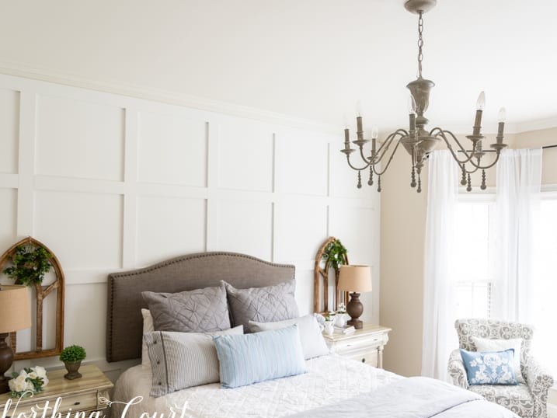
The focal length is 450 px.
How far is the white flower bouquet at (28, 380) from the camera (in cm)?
250.2
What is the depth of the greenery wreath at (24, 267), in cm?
282.6
